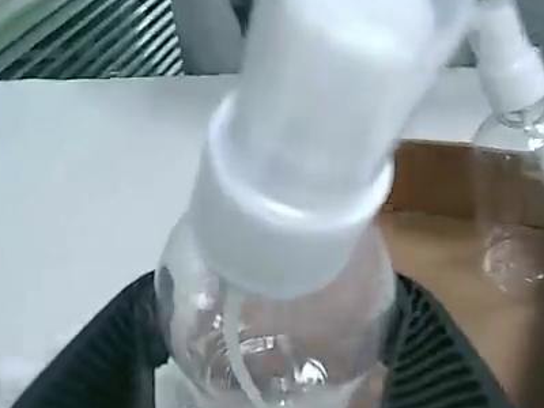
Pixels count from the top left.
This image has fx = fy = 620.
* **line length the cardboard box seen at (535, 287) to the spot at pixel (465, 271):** 3.6 centimetres.
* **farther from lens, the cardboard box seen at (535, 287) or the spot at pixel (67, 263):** The spot at pixel (67, 263).
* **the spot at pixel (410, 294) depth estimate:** 12.1 centimetres.
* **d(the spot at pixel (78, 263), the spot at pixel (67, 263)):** 0.9 centimetres.
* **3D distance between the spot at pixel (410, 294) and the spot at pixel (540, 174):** 17.4 centimetres.
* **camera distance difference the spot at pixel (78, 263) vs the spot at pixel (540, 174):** 14.8 centimetres.
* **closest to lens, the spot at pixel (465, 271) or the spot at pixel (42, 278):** The spot at pixel (465, 271).
